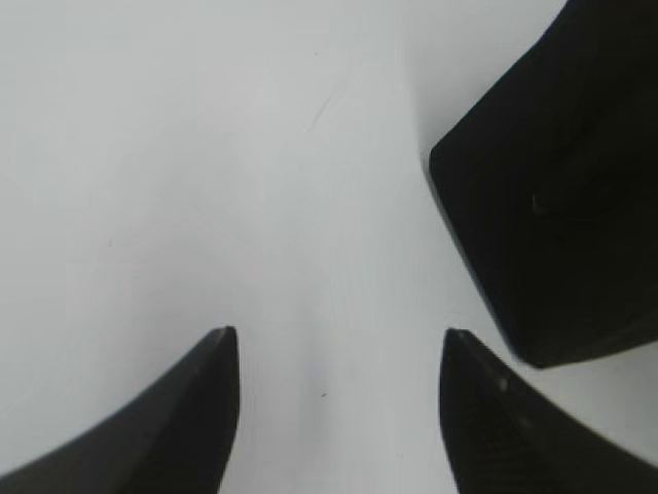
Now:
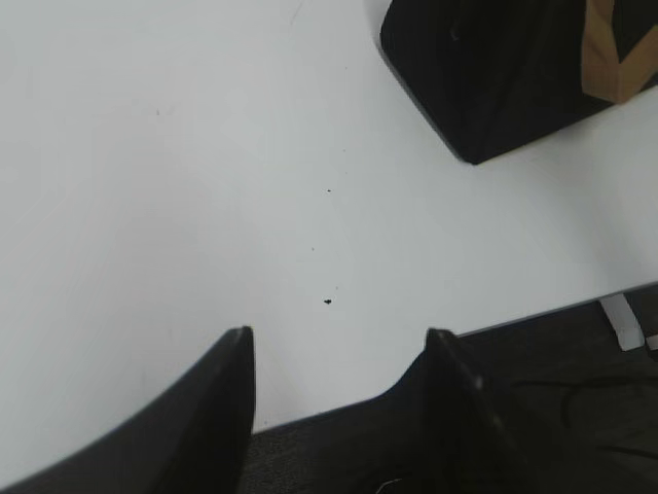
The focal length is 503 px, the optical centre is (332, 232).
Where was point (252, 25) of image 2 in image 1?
[197, 113]
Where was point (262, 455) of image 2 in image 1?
out of view
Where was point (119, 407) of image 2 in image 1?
out of view
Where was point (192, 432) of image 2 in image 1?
on the gripper
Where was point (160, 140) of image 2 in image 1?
[30, 300]
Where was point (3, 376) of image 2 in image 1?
out of view
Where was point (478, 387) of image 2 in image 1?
on the gripper
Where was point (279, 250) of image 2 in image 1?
out of view
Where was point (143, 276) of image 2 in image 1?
out of view
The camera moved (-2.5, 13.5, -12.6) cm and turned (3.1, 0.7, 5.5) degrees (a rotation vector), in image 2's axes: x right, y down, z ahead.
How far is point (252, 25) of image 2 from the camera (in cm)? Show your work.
Same point in image 1: (197, 113)
Lens distortion: small
With the camera's turn undone = (197, 113) rotated by (-3.1, -0.7, -5.5) degrees = (182, 155)
Parallax in y = 155 - 25 = 130 px
Pixels from centre = 155 - 232 = -77 px
Depth = (focal length * move down - pixels from centre * move ahead) / parallax = (503 * 13.5 - (-77) * (-12.6)) / 130 = (6790.5 - 970.2) / 130 = 5820.3 / 130 = 44.8 cm
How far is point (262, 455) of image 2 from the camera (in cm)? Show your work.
Same point in image 1: out of view, so can't triangulate
Estimated depth: about 101.0 cm
